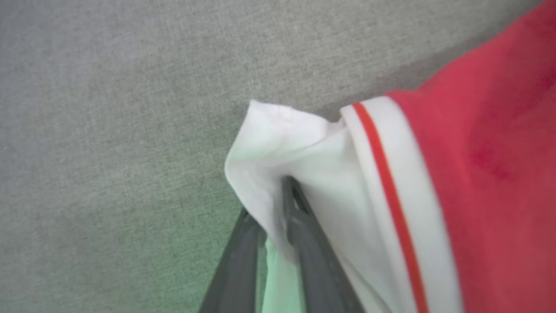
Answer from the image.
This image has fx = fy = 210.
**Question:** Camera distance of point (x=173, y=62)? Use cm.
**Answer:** 12.0

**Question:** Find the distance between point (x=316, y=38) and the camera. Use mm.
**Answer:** 119

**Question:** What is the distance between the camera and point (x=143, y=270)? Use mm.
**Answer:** 115

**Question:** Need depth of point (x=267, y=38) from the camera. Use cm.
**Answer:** 12.1

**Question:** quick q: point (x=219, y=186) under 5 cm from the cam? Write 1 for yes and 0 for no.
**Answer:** 0

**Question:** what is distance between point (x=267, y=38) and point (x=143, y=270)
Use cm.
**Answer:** 14.6

